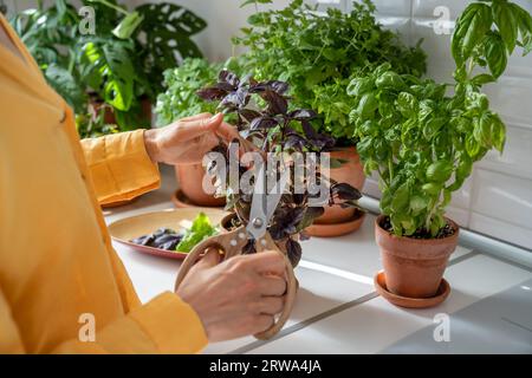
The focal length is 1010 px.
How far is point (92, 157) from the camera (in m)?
1.413
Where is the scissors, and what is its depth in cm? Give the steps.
Position in the image: (260, 239)
Opposite edges: (254, 336), (260, 167)
Apparent size = sqrt((260 - 254)^2 + (336 - 167)^2) = 169 px
Physical size ≈ 21.4 cm
Distance from the camera = focal length * physical size / apparent size = 1010 * 21.4 / 169 = 127.9 cm
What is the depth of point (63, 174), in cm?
107.2
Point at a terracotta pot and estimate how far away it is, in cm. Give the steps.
Position in the image: (414, 261)
Opposite edges: (381, 255), (446, 266)
Apparent size = sqrt((446 - 381)^2 + (266 - 255)^2) = 66 px
Physical size ≈ 9.2 cm
Distance from the camera = focal length * physical size / apparent size = 1010 * 9.2 / 66 = 140.8 cm
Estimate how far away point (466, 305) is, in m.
1.431
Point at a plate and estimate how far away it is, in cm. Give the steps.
Position in the image: (156, 222)
Opposite edges: (111, 236), (227, 213)
Apparent size = sqrt((227 - 111)^2 + (236 - 213)^2) = 118 px
Physical size ≈ 20.3 cm
Distance from the camera = focal length * physical size / apparent size = 1010 * 20.3 / 118 = 173.8 cm
